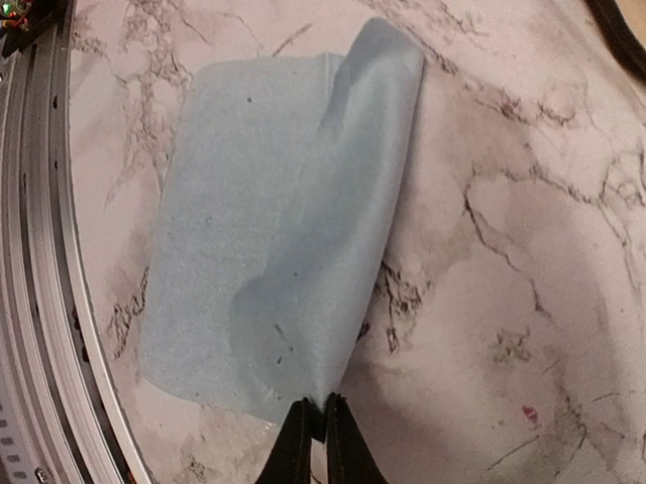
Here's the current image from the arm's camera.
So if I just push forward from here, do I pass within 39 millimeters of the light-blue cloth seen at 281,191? no
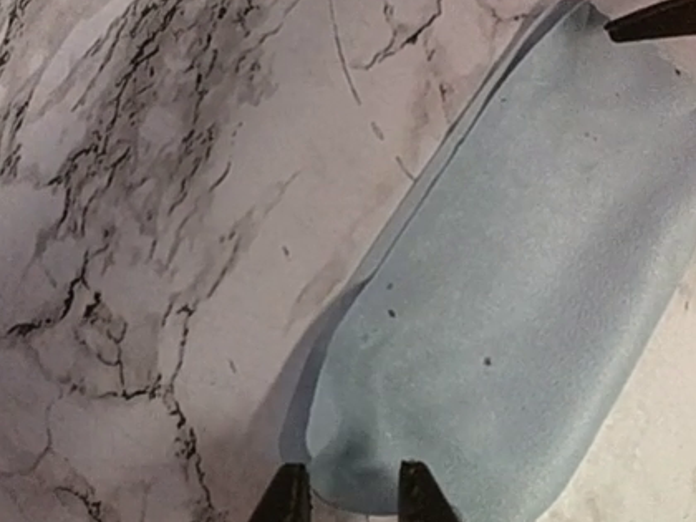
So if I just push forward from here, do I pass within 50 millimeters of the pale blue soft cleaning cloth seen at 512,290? yes
